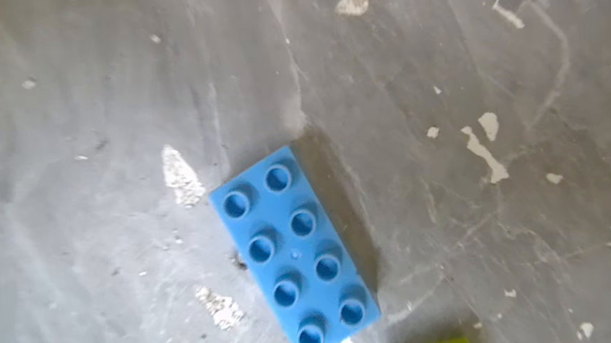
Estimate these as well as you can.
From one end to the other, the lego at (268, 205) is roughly 0.062 m.
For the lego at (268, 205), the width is 0.031 m.
